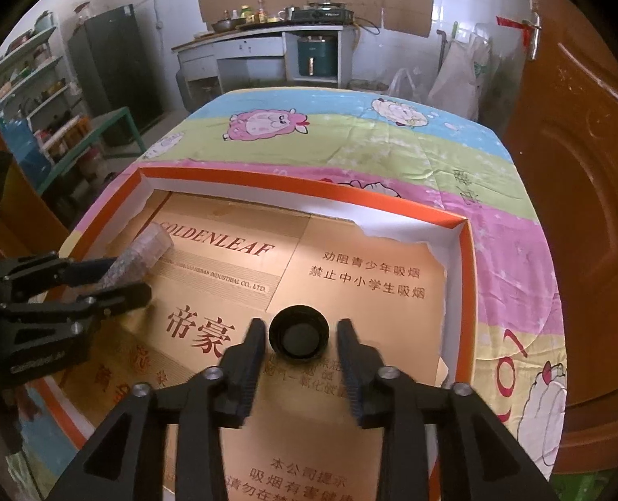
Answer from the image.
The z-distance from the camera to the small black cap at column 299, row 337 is 4.8 inches.
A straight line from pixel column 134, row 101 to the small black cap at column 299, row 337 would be 108.8 inches long.
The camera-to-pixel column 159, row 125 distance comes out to 76.1 inches.
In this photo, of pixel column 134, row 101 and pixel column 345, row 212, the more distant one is pixel column 134, row 101.
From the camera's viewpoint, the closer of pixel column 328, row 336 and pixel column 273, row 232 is pixel column 328, row 336.
